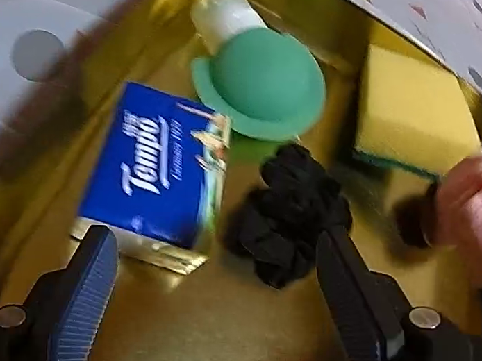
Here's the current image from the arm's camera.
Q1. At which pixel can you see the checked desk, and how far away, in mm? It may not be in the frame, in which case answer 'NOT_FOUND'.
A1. NOT_FOUND

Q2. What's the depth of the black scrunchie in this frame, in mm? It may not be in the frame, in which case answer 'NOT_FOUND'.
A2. About 177 mm from the camera.

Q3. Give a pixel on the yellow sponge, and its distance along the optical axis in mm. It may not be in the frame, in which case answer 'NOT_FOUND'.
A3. (x=414, y=107), 225 mm

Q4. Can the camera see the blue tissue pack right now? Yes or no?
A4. yes

